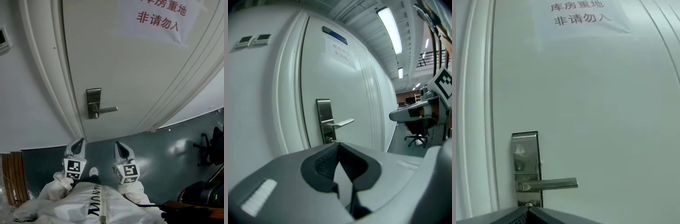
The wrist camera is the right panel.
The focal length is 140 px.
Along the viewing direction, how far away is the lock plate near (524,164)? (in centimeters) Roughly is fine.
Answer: 30
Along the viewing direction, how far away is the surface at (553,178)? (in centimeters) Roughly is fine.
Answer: 30
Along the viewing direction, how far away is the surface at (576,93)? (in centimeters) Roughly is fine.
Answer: 35
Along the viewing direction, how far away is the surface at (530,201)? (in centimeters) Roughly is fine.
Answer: 27
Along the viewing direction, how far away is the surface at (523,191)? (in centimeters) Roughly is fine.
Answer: 28
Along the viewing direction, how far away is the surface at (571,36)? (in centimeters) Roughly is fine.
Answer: 40
